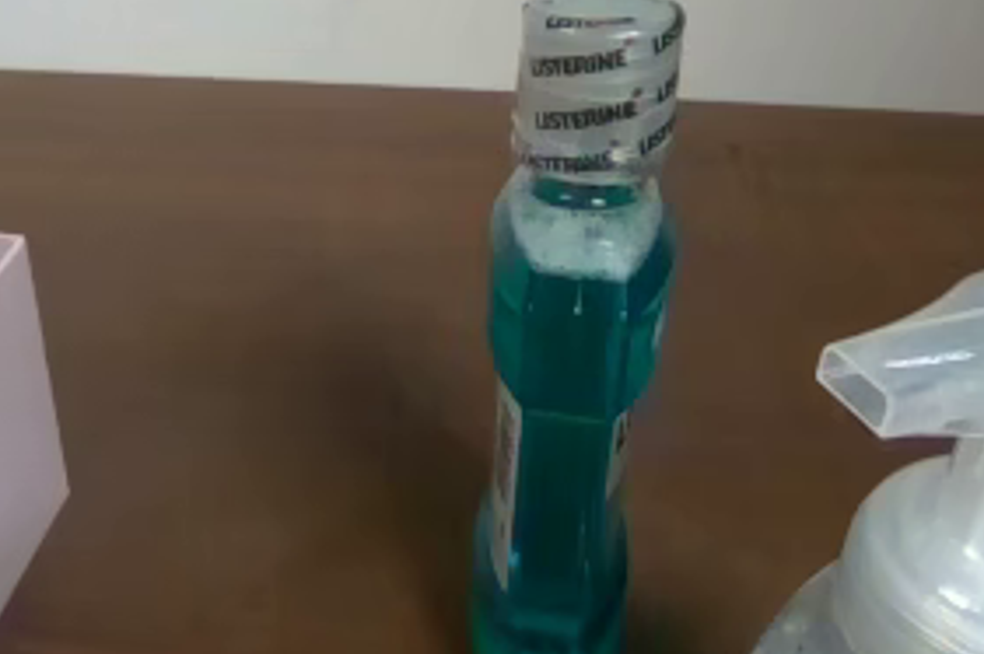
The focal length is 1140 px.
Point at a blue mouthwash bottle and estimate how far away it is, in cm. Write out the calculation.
Position in the image: (579, 218)
Opposite edges: (491, 350), (652, 358)
Size in the image = √((652 - 491)² + (358 - 350)²) = 161 px
Actual size ≈ 3.2 cm
Distance from the camera = focal length × actual size / size in the image = 1140 × 3.2 / 161 = 22.7 cm
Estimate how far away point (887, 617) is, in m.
0.159
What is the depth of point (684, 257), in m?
0.477
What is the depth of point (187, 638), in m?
0.304
